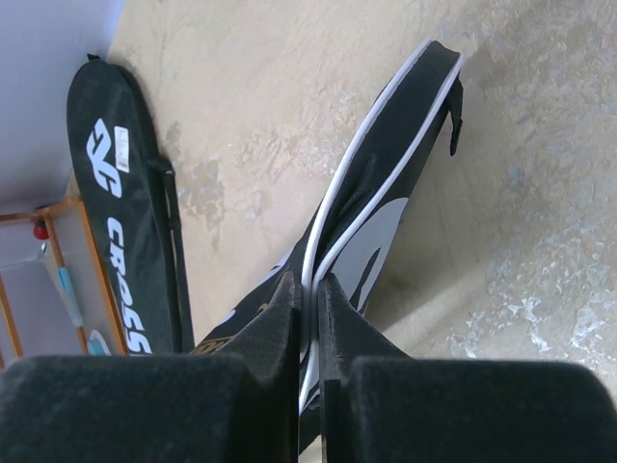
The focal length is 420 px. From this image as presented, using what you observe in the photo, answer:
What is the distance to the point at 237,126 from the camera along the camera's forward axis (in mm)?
464

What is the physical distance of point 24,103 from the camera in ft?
2.033

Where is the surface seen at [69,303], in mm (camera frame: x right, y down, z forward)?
(-458, 138, 803)

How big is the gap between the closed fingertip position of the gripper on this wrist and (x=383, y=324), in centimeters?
26.3

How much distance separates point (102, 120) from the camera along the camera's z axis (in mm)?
597

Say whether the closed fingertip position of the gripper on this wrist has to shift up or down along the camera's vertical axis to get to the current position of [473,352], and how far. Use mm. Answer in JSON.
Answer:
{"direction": "down", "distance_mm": 83}

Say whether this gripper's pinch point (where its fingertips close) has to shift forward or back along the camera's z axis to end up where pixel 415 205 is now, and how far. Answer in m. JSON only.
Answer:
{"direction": "forward", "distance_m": 0.201}

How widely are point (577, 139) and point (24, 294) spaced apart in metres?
1.009

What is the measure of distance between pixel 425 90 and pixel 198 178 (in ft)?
1.329

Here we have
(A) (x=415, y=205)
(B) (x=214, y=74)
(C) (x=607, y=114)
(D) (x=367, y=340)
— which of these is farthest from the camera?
(B) (x=214, y=74)

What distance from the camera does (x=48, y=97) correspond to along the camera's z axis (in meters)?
0.634

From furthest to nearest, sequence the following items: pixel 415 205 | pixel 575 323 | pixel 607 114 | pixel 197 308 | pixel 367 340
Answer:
pixel 197 308
pixel 415 205
pixel 575 323
pixel 607 114
pixel 367 340

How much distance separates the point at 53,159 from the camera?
0.740 metres

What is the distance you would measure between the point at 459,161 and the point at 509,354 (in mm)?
156

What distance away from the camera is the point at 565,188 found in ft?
0.914

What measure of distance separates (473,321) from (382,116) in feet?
0.780

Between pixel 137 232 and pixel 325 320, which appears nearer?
pixel 325 320

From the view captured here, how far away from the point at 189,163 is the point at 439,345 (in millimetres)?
364

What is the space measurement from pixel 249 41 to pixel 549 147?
303mm

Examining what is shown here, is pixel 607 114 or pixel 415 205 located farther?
pixel 415 205

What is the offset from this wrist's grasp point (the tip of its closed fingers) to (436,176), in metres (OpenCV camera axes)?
(0.101, -0.062, 0.184)

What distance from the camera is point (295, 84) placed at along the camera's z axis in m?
0.405

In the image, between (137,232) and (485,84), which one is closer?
(485,84)

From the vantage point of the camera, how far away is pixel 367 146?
0.154 meters

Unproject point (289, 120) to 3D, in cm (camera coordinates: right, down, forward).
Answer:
(-1.8, -11.0, 41.7)

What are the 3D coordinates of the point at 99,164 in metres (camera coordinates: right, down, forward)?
(-0.312, -0.100, 0.631)

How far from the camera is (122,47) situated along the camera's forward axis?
22.70 inches
